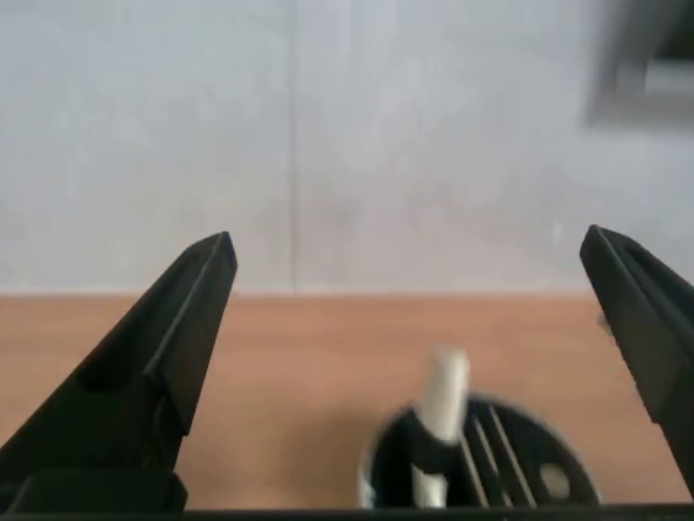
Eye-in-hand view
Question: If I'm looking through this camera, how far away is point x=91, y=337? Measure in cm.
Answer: 63.1 centimetres

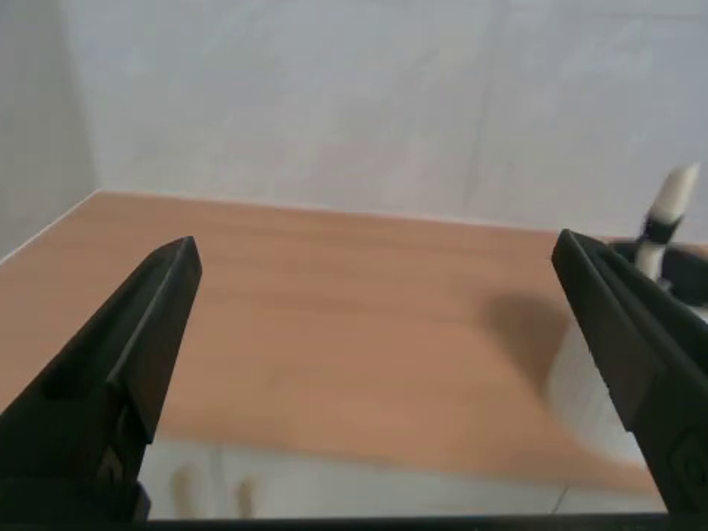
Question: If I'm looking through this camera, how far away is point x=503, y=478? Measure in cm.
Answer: 49.1 centimetres

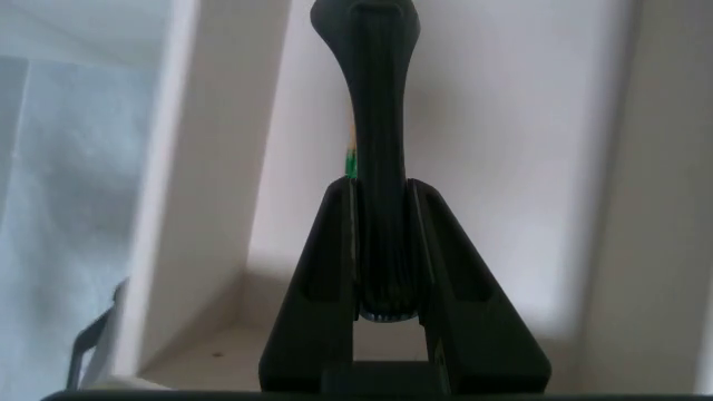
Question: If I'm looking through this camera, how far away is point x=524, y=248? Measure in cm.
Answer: 34.4 centimetres

